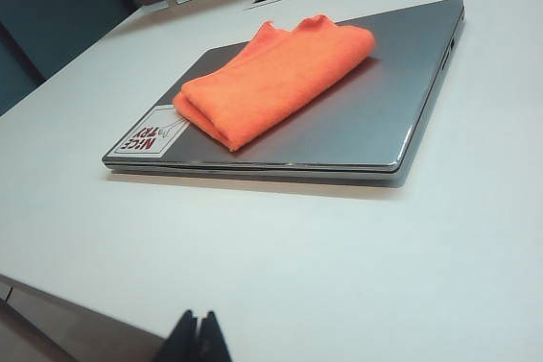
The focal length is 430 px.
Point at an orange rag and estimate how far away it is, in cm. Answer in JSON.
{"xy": [274, 79], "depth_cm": 39.4}
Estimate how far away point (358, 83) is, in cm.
36.3
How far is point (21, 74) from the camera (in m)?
2.947
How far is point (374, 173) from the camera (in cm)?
28.1
